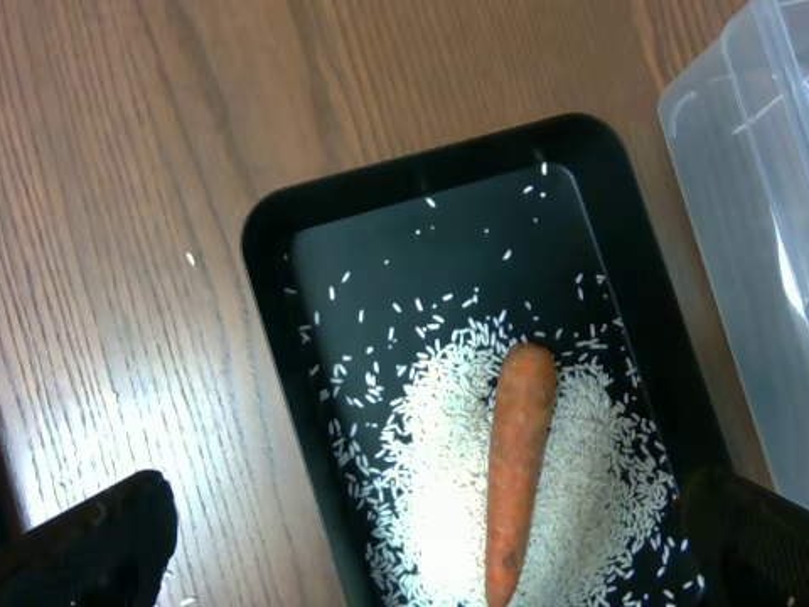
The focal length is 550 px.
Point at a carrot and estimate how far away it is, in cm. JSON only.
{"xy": [528, 371], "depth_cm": 26.0}
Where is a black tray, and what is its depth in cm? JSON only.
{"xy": [351, 220], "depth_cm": 28.1}
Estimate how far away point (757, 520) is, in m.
0.08
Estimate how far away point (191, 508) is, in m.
0.26
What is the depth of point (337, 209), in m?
0.27
